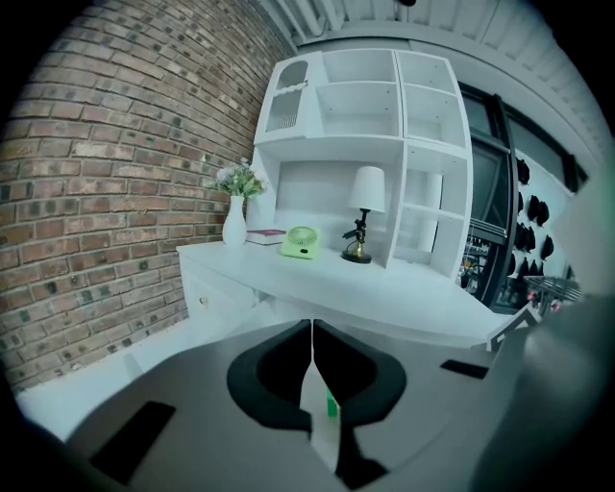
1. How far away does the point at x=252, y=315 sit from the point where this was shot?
Around 27.6 centimetres
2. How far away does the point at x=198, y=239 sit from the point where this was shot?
Around 61.5 centimetres
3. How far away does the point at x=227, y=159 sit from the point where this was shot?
Around 65.7 centimetres
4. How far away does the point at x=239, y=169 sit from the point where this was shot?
Around 51.4 centimetres
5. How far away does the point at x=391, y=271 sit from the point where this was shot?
Around 48.1 centimetres
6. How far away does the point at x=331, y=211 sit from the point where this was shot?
Around 87.7 centimetres
